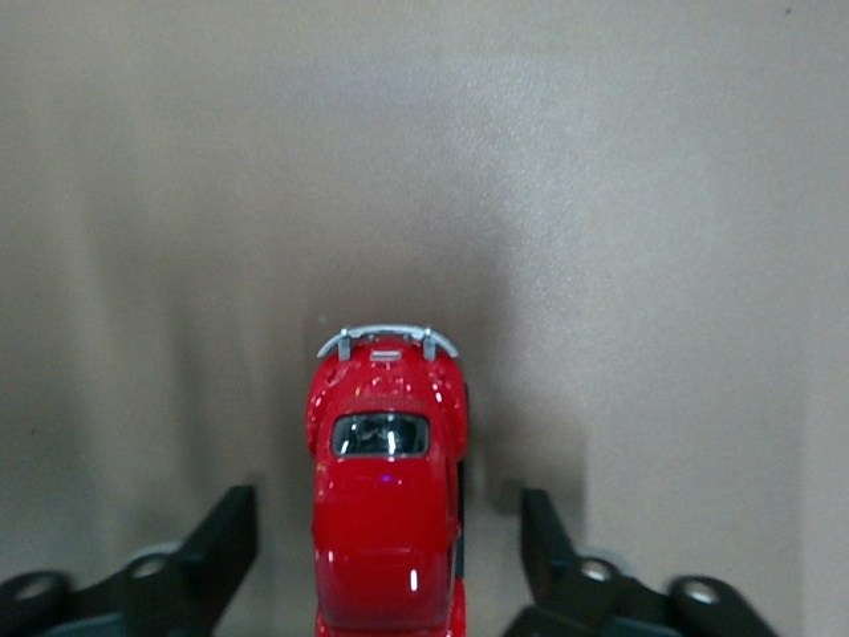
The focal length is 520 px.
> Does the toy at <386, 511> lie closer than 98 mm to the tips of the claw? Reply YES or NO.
YES
